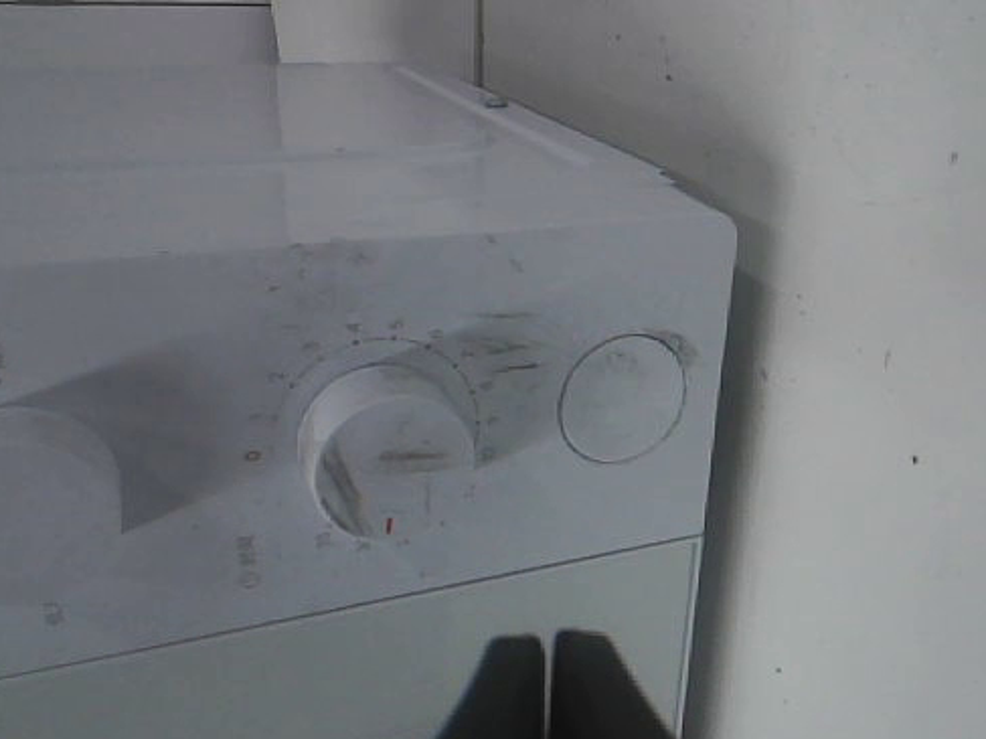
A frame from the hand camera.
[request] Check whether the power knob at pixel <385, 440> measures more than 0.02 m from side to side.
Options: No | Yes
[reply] Yes
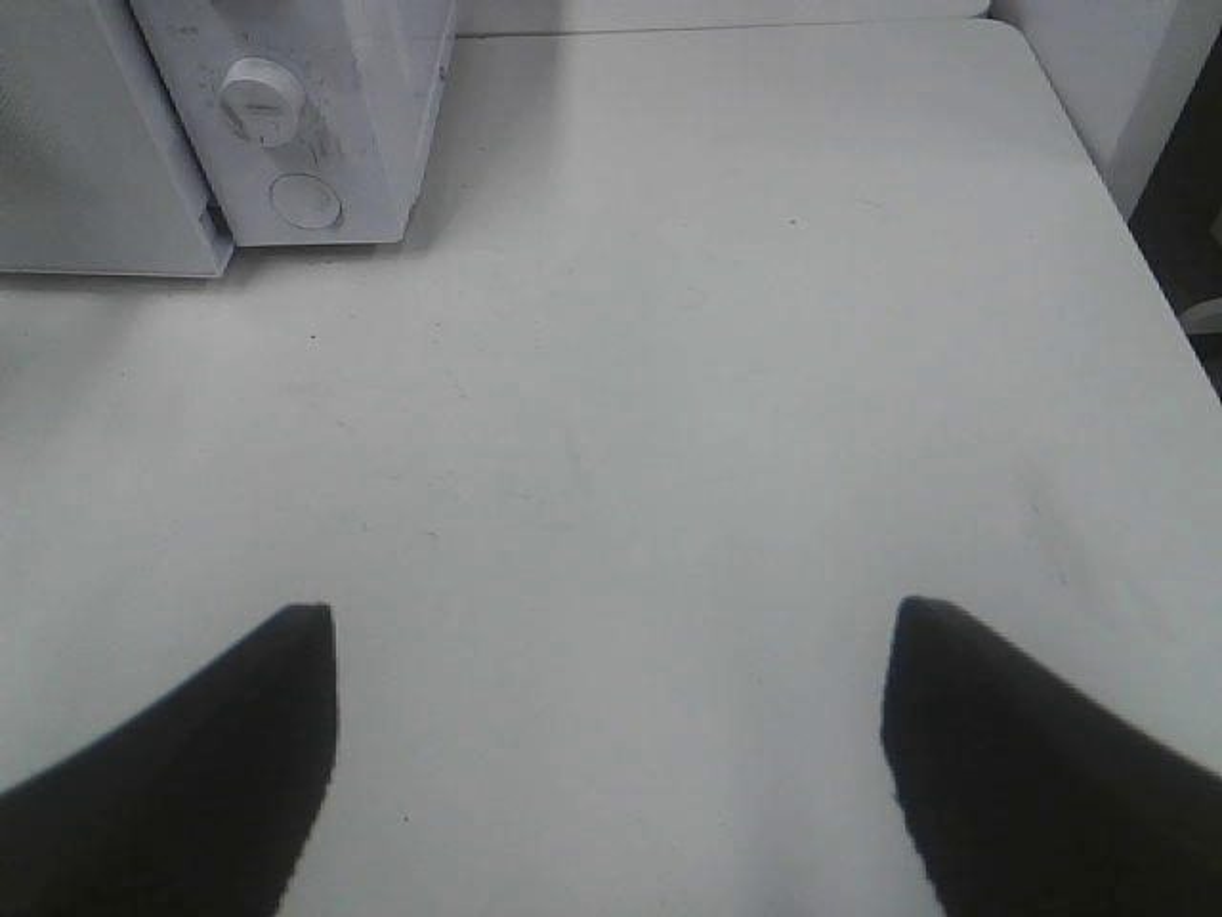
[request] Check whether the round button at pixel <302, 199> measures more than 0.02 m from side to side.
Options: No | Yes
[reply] Yes
